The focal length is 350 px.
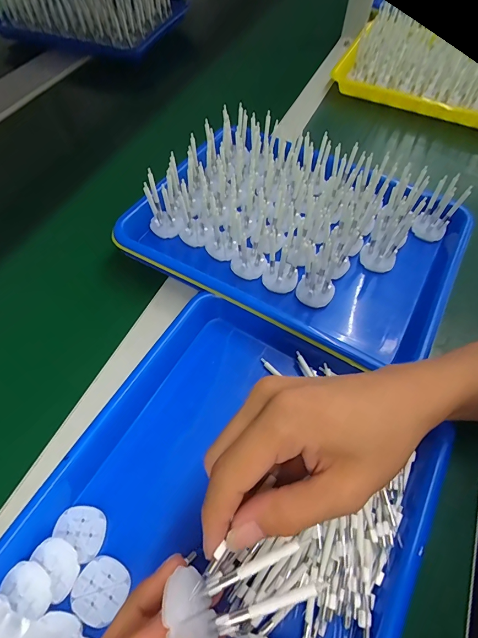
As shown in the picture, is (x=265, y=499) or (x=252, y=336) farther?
(x=252, y=336)

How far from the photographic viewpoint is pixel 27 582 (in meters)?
0.234

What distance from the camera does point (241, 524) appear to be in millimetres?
168

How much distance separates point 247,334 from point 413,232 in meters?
0.234

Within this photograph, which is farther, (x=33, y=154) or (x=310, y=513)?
(x=33, y=154)

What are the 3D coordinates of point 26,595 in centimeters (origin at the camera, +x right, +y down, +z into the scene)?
(-13.8, 17.9, 22.9)

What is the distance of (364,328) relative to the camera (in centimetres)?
34.2

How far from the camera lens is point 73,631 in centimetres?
22.2

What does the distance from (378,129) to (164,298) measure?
46.3 centimetres

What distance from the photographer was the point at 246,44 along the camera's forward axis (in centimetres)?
112.6

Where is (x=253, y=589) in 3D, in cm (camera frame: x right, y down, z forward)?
(1.0, 18.1, 23.6)

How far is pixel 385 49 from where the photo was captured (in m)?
0.604

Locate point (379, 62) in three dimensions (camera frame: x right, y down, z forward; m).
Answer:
(0.241, -0.438, 0.604)

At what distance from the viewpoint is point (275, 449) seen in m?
0.160

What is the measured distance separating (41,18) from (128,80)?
207 mm

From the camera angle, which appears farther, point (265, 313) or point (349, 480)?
point (265, 313)

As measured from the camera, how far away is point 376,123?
57.0cm

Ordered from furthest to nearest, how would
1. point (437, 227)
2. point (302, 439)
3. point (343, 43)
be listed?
point (343, 43), point (437, 227), point (302, 439)

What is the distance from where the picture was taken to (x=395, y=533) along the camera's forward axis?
9.69 inches

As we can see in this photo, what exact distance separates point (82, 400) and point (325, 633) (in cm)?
25.1

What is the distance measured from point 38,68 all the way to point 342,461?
31.46 inches

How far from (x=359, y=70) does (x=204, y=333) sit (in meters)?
0.580

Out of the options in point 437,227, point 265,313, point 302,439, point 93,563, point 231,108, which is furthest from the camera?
point 231,108
